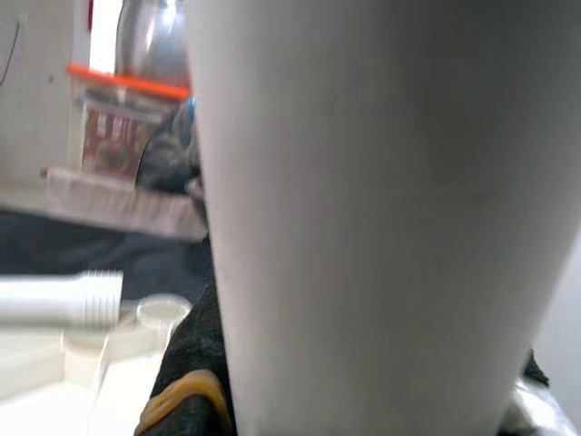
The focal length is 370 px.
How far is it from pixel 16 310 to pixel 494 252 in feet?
1.157

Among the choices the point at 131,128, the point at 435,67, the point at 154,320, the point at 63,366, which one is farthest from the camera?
the point at 131,128

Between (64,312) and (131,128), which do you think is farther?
(131,128)

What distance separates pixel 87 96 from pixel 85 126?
7.2 centimetres

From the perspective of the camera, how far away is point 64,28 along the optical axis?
86.8 centimetres

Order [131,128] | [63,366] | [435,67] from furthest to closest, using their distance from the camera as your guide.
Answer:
[131,128]
[63,366]
[435,67]

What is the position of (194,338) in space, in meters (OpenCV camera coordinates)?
(-0.018, 0.023, 0.069)

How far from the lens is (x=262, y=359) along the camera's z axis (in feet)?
0.209

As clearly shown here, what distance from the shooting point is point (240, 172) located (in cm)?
5.6

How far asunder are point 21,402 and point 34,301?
10.6cm

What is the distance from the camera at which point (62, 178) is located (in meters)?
0.891

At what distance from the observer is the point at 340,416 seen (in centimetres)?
6.4

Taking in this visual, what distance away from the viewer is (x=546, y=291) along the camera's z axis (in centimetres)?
6.0

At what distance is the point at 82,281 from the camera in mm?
333

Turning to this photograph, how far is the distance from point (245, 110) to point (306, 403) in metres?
0.050

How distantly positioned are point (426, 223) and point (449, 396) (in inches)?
1.28

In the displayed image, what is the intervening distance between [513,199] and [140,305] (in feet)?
1.269

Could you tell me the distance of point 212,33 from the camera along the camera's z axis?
5.1 cm

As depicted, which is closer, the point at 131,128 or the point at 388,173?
the point at 388,173

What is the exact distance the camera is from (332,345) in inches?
2.32

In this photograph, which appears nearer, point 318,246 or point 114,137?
point 318,246

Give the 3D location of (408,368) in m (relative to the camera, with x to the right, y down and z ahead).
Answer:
(0.019, 0.025, 0.059)

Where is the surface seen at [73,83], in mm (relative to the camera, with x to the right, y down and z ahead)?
(-524, -319, 882)
